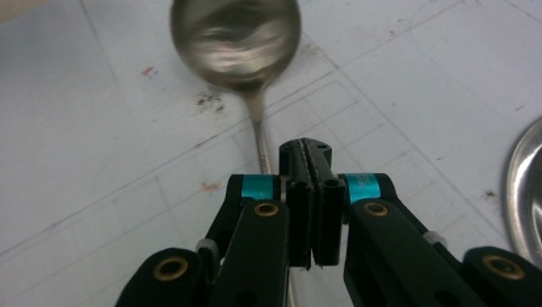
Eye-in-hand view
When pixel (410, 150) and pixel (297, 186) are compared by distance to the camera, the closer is pixel (297, 186).
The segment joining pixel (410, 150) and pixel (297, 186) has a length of 10 centimetres.
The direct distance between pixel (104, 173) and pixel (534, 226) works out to 21 centimetres.
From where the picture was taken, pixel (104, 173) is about 16 centimetres away.
